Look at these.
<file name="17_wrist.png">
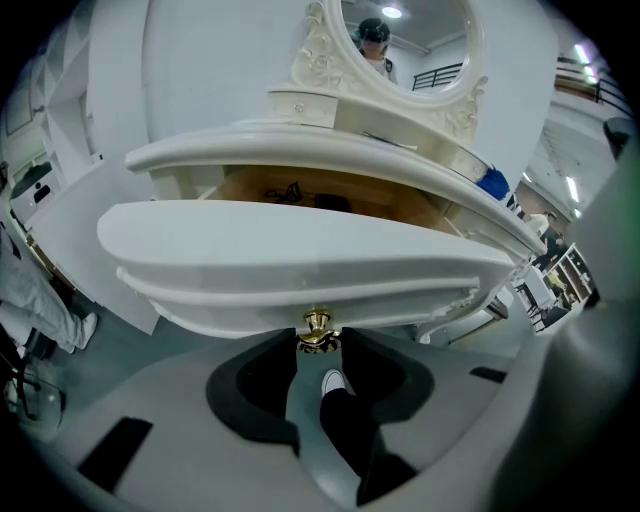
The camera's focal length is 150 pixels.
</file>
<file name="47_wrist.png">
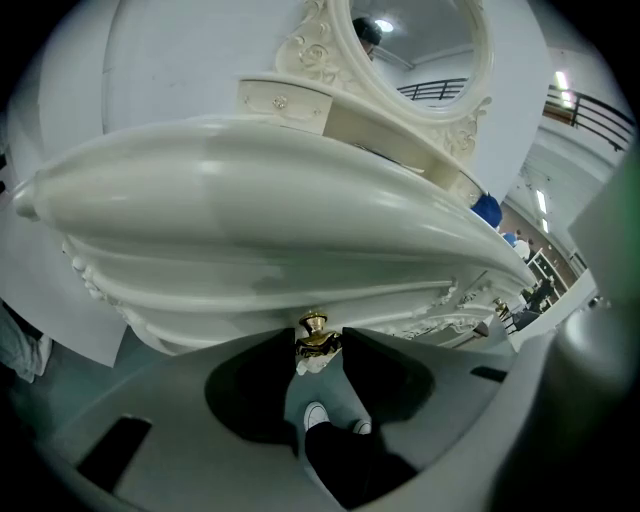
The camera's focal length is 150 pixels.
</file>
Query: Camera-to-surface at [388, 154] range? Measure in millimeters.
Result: 359 millimetres.
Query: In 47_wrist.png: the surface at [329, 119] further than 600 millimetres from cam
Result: no
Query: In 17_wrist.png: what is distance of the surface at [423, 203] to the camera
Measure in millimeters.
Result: The surface at [423, 203] sits about 214 millimetres away.
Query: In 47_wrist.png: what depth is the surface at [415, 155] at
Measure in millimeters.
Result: Roughly 324 millimetres from the viewpoint.
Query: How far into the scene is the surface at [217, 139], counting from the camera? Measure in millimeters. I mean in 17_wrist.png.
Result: Estimated at 100 millimetres.
